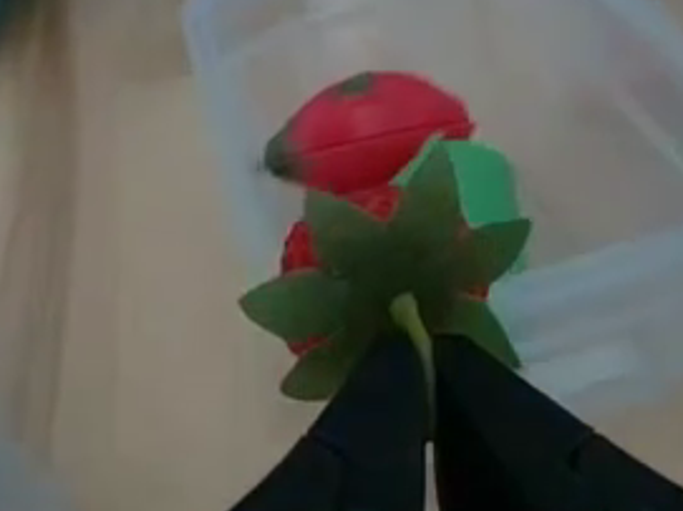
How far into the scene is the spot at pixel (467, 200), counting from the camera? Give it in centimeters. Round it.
Looks like 24 cm.

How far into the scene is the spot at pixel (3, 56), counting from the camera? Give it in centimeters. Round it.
Looks like 44 cm.

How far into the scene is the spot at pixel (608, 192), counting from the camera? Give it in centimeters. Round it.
Looks like 30 cm.

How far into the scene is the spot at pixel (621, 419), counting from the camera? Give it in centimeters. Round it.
Looks like 23 cm.

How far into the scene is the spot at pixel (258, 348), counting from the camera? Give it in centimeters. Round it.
Looks like 27 cm.

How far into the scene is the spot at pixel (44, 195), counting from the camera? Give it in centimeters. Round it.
Looks like 35 cm.

